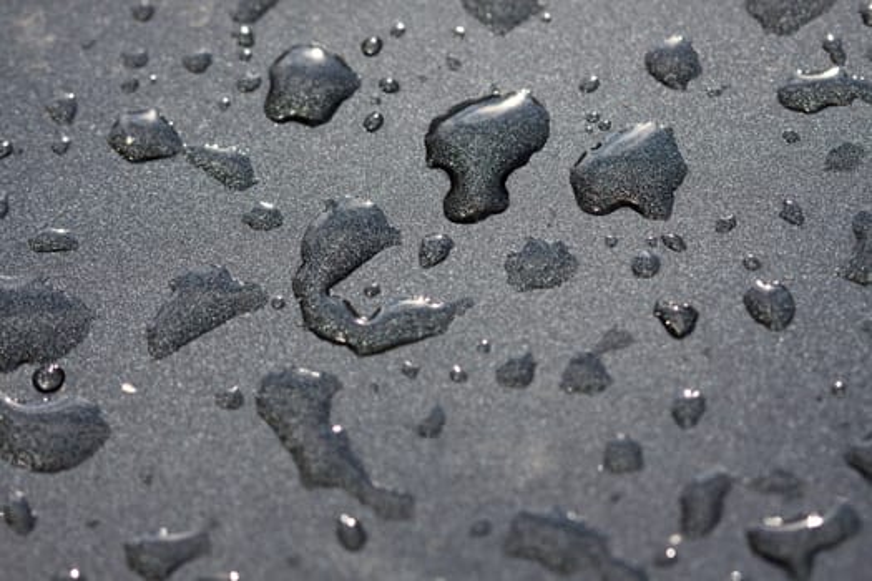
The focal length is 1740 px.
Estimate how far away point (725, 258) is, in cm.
13.3
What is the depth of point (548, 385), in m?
0.128
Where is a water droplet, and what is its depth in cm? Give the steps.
Location: (341, 259)
Opposite edges: (313, 221), (409, 342)
Size in pixels = √((409 - 313)² + (342 - 221)²) = 154 px
True size ≈ 1.2 cm
Distance from the camera = focal length · true size / size in pixels = 1740 · 1.2 / 154 = 13.6 cm
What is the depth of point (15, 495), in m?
0.126
